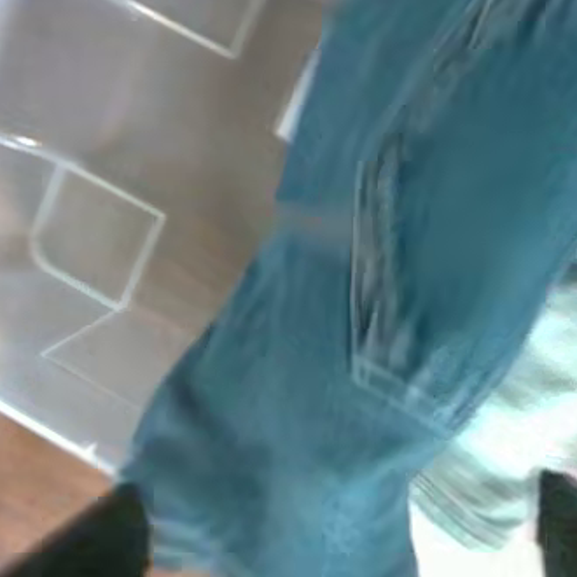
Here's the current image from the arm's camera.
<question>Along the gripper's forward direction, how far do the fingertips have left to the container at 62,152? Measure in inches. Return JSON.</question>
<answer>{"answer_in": 11.9}</answer>
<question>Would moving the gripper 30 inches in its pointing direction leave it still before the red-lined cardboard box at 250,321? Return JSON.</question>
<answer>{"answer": null}</answer>
